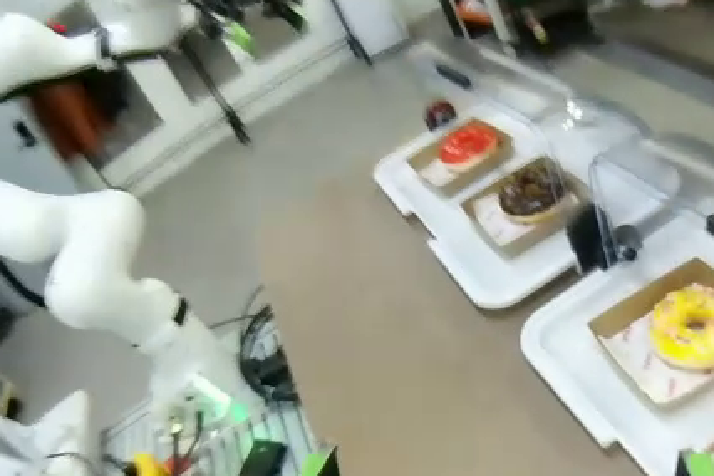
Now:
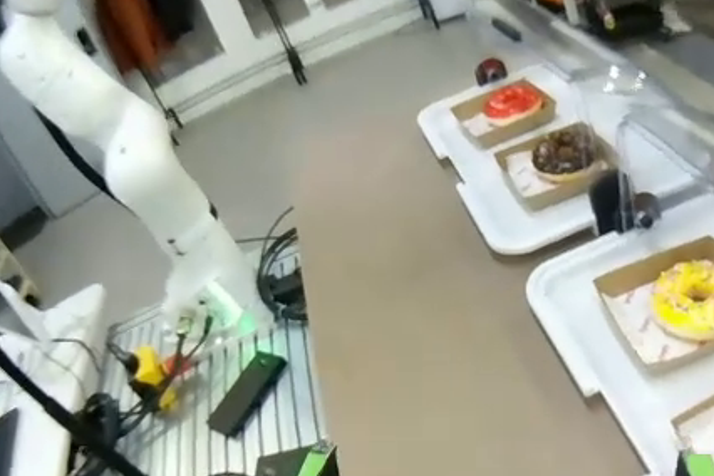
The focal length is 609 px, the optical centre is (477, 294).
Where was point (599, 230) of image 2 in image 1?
[582, 268]
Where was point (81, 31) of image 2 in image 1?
[20, 124]
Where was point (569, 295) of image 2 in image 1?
[565, 343]
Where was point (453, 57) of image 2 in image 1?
[392, 95]
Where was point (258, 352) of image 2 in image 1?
[256, 440]
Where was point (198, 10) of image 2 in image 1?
[130, 85]
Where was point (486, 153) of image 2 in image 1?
[451, 202]
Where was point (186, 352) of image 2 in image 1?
[184, 451]
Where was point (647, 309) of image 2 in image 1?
[647, 344]
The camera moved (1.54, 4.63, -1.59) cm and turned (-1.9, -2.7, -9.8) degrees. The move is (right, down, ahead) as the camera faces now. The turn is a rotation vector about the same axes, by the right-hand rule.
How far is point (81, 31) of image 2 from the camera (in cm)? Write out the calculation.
In image 1: (20, 124)
Lens distortion: too large to triangulate
Depth by eye ≈ 290.6 cm
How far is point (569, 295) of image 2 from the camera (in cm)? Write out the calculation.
In image 1: (565, 343)
Lens distortion: small
With the camera's turn undone = (565, 343) rotated by (1.9, 2.7, 9.8) degrees = (586, 340)
Shift in y = 340 − 295 = 45 px
Pixels from centre = 340 − 294 = 46 px
Depth = (focal length × move down − pixels from centre × move ahead) ÷ shift = (609 × 4.63 − 46 × (-1.59)) ÷ 45 = (2819.67 − (-73.14)) ÷ 45 = 2892.81 ÷ 45 = 64.3 cm
